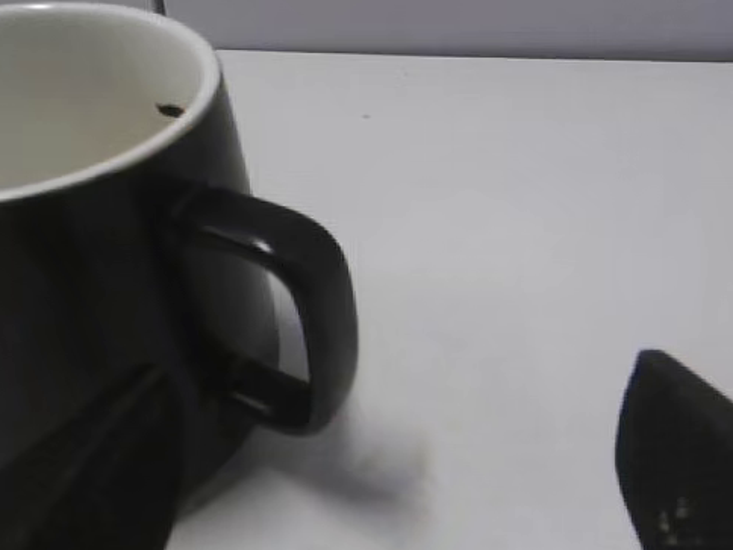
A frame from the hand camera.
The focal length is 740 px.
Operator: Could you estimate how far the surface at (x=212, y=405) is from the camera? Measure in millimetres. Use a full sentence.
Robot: From the viewpoint of this photo, the surface at (x=212, y=405) is 156 mm away.
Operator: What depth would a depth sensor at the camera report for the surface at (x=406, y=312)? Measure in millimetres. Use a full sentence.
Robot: The surface at (x=406, y=312) sits 212 mm from the camera.
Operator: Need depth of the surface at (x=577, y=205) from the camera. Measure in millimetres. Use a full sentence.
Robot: The range from the camera to the surface at (x=577, y=205) is 248 mm.
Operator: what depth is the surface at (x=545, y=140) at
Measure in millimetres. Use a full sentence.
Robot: The distance between the lens and the surface at (x=545, y=140) is 278 mm.
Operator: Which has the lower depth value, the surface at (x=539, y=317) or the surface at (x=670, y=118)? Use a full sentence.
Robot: Of the surface at (x=539, y=317) and the surface at (x=670, y=118), the one in front from the camera's view is the surface at (x=539, y=317).
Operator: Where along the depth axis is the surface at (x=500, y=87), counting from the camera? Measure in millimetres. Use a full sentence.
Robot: The surface at (x=500, y=87) appears at a camera distance of 308 mm.
